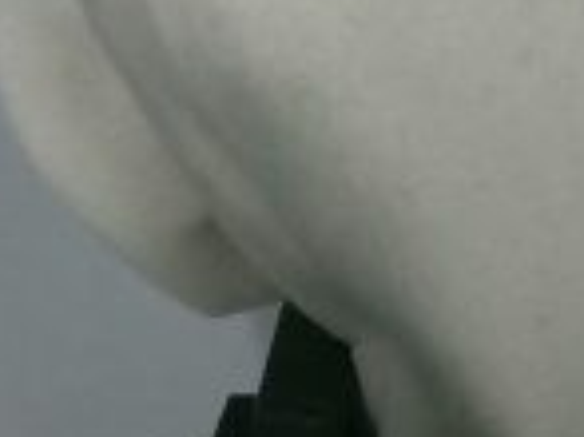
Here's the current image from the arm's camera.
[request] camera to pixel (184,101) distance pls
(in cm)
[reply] It's about 7.5 cm away.
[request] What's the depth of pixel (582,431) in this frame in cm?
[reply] 6.5 cm from the camera.
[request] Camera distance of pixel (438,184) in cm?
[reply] It's roughly 6.5 cm from the lens.
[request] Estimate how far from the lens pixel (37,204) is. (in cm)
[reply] Approximately 14.9 cm.
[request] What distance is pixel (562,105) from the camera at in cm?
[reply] About 6.2 cm from the camera.
